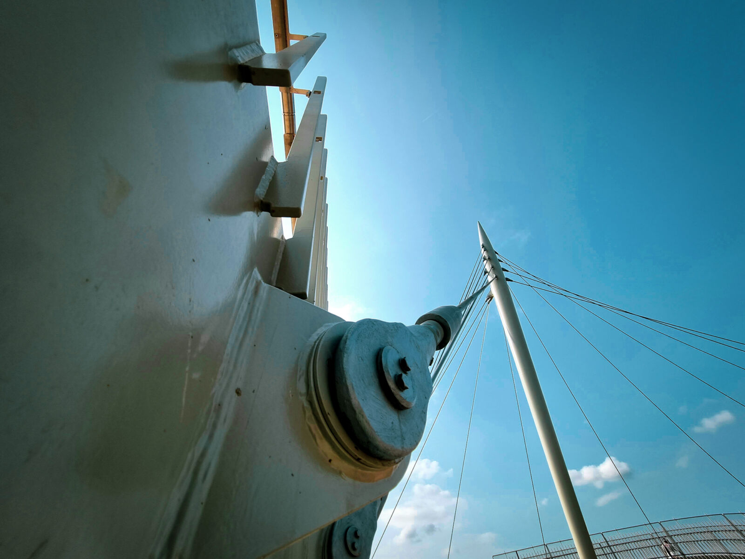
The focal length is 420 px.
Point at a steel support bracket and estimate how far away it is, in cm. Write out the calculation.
Position in the image: (296, 167)
Edges: (274, 215), (326, 78)
Apparent size = sqrt((326 - 274)**2 + (215 - 78)**2) = 147 px
True size ~ 60.0 cm
Distance from the camera = focal length * true size / apparent size = 420 * 60.0 / 147 = 171.4 cm
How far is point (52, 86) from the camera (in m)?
0.692
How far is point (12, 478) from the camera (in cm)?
62.6
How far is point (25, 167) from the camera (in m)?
0.649
